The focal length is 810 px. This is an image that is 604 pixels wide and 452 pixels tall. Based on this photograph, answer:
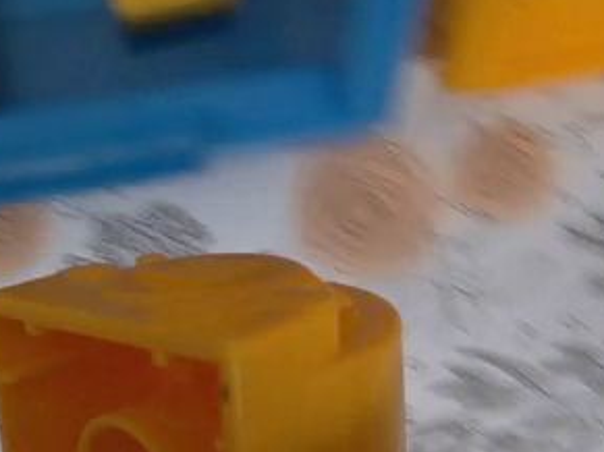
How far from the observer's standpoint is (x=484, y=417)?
0.775 ft

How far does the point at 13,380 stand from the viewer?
7.2 centimetres

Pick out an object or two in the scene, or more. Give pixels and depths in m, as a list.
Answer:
- orange brick (264, 411): 0.059 m
- blue bin (57, 131): 0.170 m

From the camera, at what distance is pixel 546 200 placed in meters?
0.245

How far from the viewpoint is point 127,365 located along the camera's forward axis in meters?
0.076

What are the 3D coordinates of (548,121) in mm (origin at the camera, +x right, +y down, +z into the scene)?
(71, -30, 247)

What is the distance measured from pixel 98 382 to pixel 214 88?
10.8cm

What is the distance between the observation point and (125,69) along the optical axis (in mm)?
224

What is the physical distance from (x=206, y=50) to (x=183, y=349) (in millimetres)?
179

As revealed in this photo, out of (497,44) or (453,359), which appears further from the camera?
(453,359)

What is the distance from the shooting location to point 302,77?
0.177 meters

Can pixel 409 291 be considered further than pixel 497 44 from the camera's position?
Yes

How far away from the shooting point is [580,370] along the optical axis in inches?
9.51

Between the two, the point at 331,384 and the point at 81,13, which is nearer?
the point at 331,384

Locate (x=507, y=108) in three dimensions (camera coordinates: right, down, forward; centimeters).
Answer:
(5.9, -3.3, 24.5)

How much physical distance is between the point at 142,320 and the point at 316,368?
14 mm

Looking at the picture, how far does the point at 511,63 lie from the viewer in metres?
0.209

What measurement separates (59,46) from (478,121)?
121 millimetres
